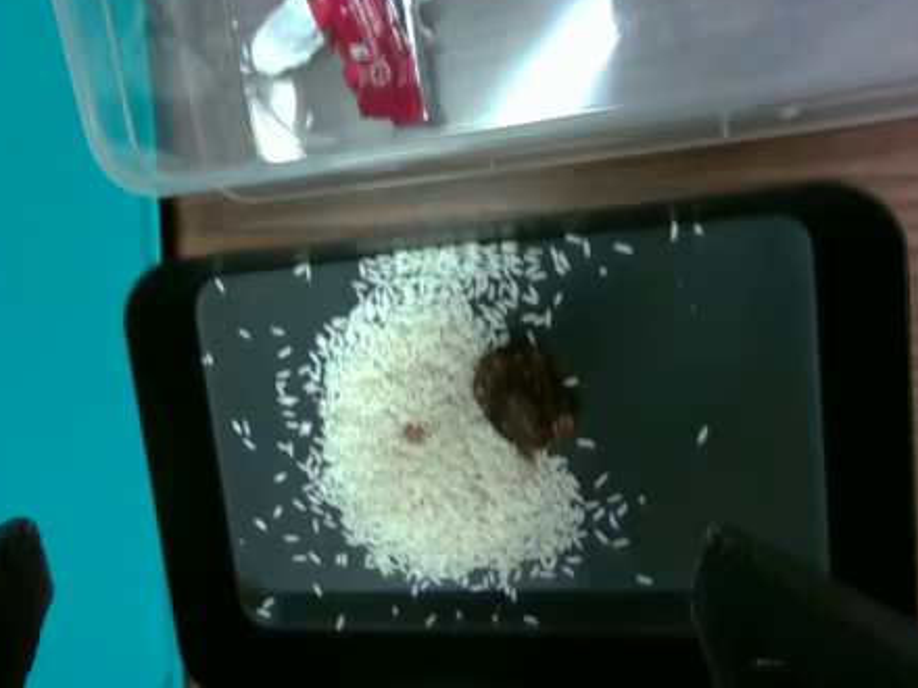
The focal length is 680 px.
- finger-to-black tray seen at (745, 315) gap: 0.22 meters
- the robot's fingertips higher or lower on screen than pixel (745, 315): lower
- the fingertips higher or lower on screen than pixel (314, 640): higher
